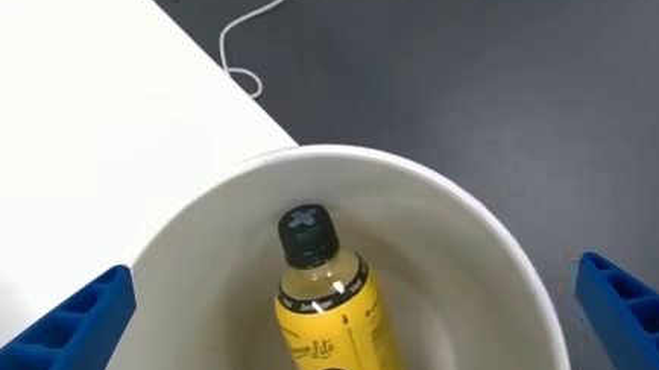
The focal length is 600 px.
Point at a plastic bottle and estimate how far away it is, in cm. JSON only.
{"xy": [346, 358], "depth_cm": 33.0}
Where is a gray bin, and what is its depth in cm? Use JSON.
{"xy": [198, 343], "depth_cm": 35.8}
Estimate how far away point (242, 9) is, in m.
1.459
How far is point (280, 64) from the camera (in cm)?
138.9
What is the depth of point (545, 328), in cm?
25.1
